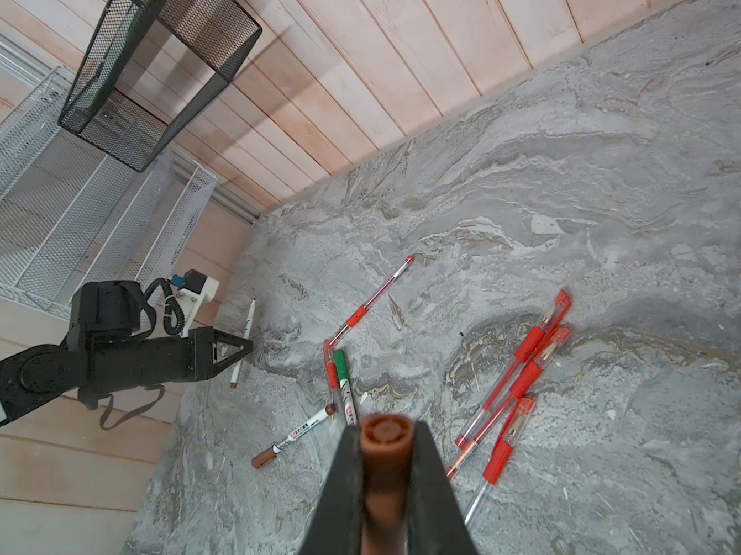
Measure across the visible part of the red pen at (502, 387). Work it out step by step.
Physical size ≈ 14.7 cm
Opposite edges: (461, 448), (567, 293)
Apparent size = √((567 − 461)² + (448 − 293)²) = 188 px
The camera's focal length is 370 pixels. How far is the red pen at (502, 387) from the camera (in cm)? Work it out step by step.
Depth = focal length × physical size ÷ apparent size = 370 × 14.7 ÷ 188 = 28.9 cm
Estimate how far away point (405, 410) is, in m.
0.363
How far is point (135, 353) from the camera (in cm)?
46.2
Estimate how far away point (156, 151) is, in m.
0.608
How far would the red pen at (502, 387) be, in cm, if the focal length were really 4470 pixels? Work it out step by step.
Depth = focal length × physical size ÷ apparent size = 4470 × 14.7 ÷ 188 = 349.5 cm
